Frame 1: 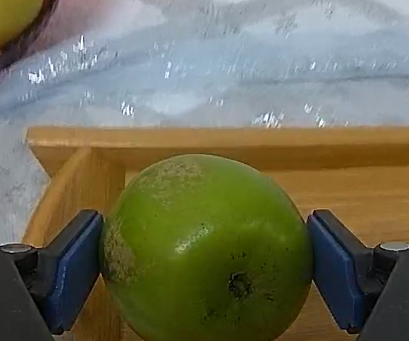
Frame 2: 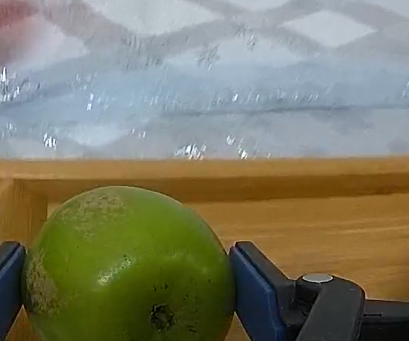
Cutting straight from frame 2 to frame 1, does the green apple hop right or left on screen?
right
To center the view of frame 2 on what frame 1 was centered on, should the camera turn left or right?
left
